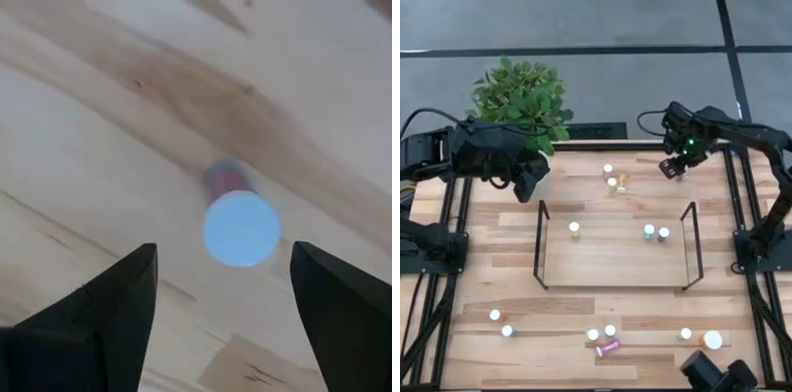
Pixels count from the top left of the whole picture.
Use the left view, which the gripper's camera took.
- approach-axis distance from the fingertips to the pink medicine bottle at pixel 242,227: 1.5 cm
